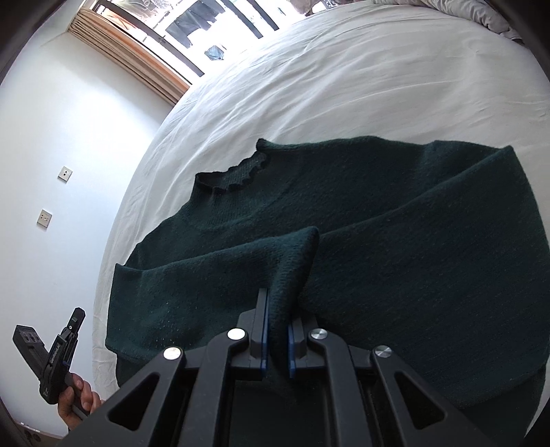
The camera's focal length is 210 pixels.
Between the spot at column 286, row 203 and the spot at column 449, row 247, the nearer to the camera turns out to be the spot at column 449, row 247.
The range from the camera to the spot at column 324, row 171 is 16.1 centimetres.
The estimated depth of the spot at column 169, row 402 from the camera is 4.3 centimetres.
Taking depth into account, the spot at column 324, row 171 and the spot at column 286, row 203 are 4.1 centimetres apart.
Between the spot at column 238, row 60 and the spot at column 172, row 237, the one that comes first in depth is the spot at column 172, row 237.
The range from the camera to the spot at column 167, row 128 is 63.1 centimetres.
